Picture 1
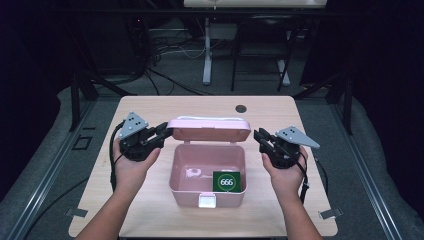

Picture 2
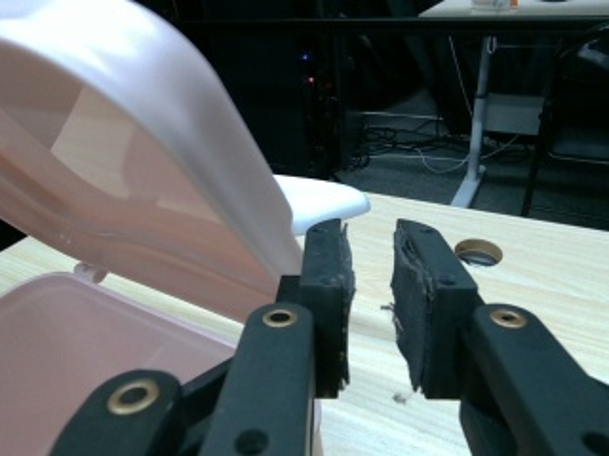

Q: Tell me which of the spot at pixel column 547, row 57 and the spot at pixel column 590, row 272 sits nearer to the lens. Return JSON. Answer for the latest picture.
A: {"estimate": "spot at pixel column 590, row 272"}
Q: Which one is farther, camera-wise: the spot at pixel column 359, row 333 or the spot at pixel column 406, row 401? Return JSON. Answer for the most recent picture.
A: {"estimate": "spot at pixel column 359, row 333"}
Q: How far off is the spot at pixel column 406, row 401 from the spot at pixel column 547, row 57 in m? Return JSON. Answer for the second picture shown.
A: {"estimate_m": 1.87}
